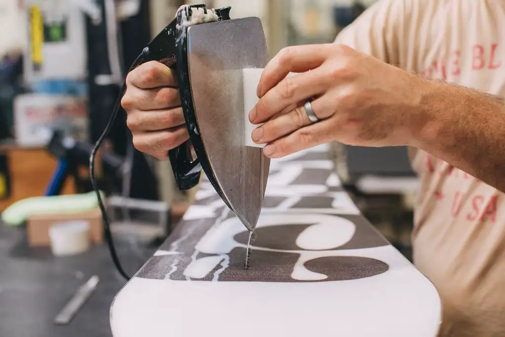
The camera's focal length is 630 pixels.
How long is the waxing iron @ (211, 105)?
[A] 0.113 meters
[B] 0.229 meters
B
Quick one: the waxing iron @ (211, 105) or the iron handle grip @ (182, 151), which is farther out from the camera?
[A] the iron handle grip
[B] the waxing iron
A
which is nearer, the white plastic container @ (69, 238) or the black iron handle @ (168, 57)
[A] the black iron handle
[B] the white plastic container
A
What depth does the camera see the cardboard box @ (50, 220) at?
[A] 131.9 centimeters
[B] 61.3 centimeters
A
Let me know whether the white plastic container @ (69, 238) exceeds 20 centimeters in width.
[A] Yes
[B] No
B
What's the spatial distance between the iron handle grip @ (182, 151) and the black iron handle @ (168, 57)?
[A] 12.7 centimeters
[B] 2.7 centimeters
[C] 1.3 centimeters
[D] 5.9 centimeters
A
